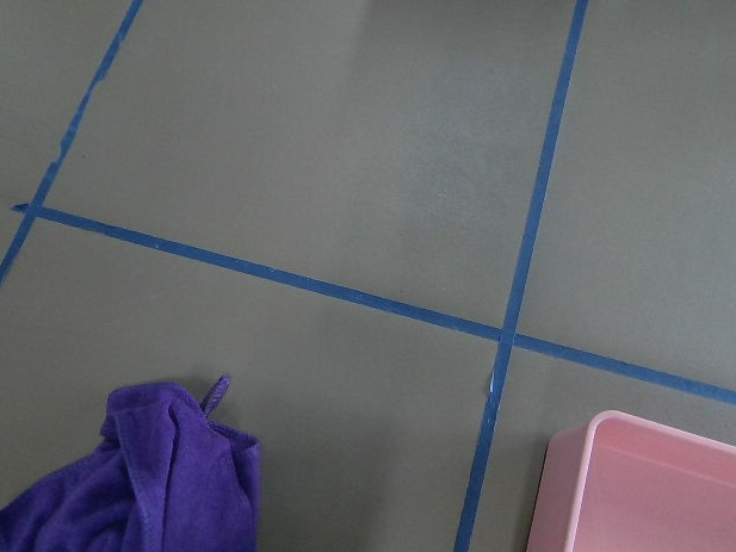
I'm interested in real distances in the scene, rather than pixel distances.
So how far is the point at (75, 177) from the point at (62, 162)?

around 1.9 cm

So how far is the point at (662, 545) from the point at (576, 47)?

around 40.6 cm

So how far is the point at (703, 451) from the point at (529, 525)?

around 12.9 cm

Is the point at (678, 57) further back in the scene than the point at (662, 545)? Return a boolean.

true

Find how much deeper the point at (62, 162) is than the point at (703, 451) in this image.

around 15.9 cm

